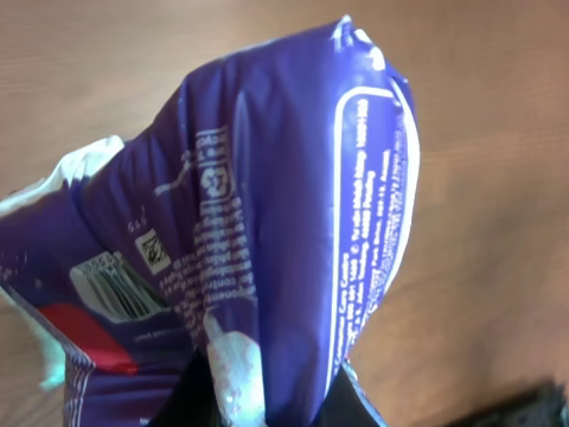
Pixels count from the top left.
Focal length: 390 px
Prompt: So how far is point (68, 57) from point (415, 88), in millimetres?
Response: Approximately 395 millimetres.

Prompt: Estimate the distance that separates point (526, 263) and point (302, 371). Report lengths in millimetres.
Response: They're about 612 millimetres apart.

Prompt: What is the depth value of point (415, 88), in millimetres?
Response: It's roughly 492 millimetres from the lens.

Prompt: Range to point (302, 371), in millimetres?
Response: Estimated at 63 millimetres.

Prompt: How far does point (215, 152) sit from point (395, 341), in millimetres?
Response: Estimated: 487 millimetres.

